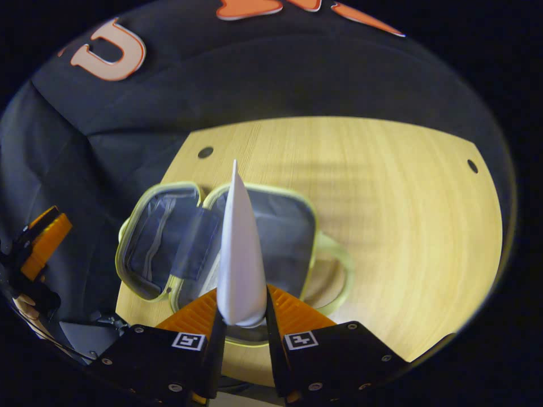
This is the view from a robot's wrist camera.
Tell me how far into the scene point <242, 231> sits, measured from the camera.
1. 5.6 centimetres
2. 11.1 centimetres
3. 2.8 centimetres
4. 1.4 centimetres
2.
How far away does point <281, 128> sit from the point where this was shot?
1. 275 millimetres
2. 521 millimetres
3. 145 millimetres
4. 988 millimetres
2.
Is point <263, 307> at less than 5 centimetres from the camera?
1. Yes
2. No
2.
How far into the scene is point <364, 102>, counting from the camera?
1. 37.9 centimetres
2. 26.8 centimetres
1.
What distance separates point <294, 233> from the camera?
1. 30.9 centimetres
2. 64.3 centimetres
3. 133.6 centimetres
1.
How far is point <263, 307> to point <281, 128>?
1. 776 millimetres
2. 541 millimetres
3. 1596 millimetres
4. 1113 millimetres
2.
